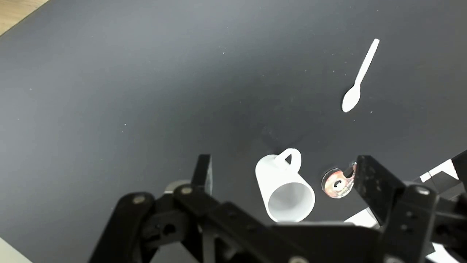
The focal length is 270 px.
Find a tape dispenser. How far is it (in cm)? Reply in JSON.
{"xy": [330, 186], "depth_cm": 58.8}
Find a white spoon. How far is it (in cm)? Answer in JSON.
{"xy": [358, 80], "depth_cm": 53.1}
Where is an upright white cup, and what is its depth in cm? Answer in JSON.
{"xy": [271, 179], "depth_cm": 46.5}
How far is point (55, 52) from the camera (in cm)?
44.9
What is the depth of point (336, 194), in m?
0.598
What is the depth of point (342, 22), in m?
0.492
